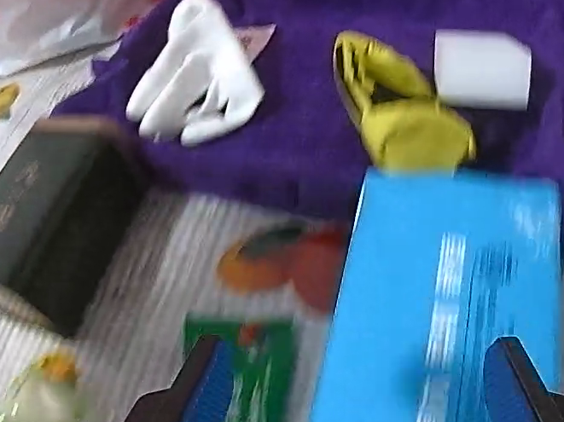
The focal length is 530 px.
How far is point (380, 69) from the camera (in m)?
0.30
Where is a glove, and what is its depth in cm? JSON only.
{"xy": [199, 91], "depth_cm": 34.6}
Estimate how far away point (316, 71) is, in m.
0.37
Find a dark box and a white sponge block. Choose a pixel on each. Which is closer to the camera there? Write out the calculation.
Dark box: at (42, 237), depth ≈ 23.9 cm
White sponge block: at (478, 68), depth ≈ 27.0 cm
Compare the depths: 23.9 < 27.0
Answer: dark box
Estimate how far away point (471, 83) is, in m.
0.27
